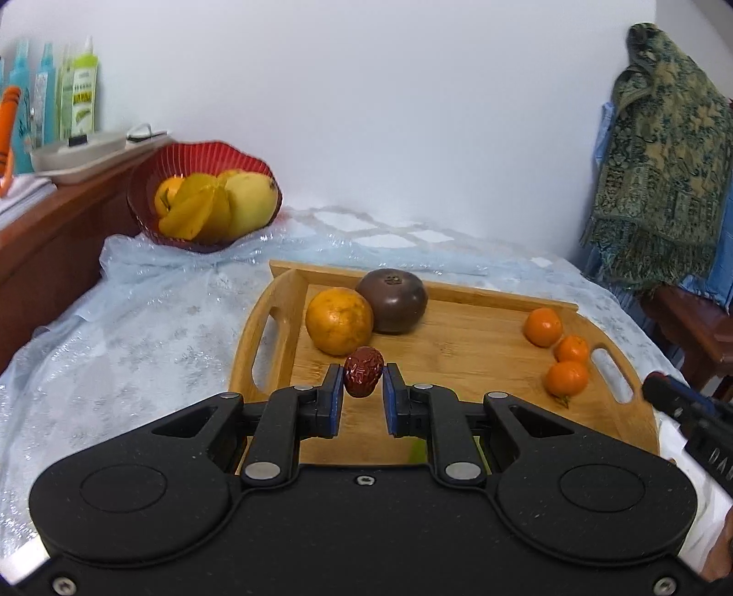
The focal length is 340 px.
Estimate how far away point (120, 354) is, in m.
0.241
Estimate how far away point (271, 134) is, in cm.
58.5
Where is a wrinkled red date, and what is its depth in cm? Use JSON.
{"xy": [363, 370], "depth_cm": 15.1}
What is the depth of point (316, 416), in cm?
9.6
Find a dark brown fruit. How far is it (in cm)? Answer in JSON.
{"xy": [392, 300], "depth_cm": 29.0}
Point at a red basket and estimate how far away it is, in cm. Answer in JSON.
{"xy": [201, 158], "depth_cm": 46.9}
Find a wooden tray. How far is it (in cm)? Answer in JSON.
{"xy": [463, 353], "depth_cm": 30.5}
